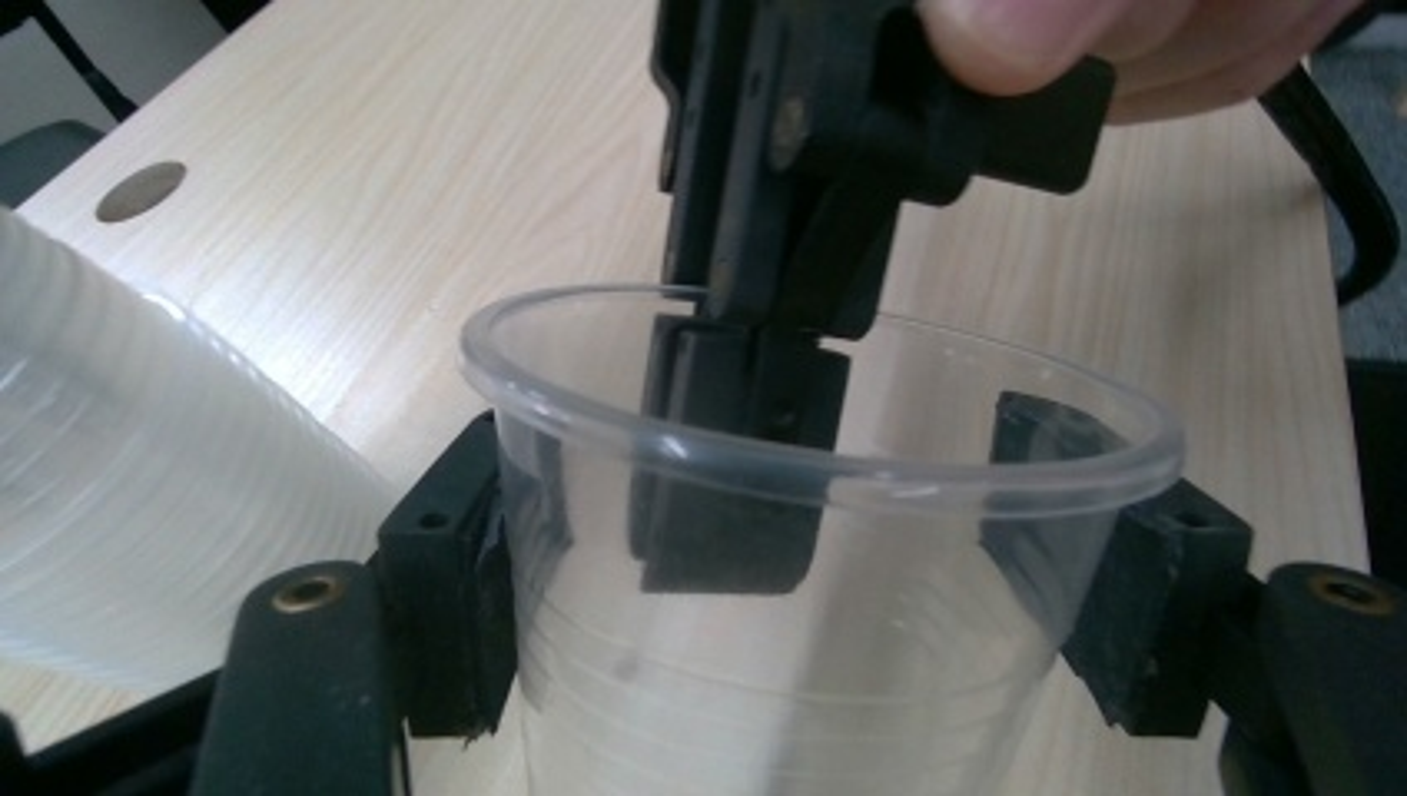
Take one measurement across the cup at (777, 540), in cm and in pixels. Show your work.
Real span ≈ 5.8 cm
Edge pixels: (512, 540), (1103, 540)
Span in the image = 1103 - 512 = 591 px
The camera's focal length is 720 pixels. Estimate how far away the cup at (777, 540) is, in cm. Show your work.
Depth = focal length × real span / span in the image = 720 × 5.8 / 591 = 7.1 cm
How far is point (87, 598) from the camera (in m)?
0.131
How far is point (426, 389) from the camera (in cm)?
24.9
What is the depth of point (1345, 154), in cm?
19.7
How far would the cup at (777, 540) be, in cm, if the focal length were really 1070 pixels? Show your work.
Depth = focal length × real span / span in the image = 1070 × 5.8 / 591 = 10.5 cm
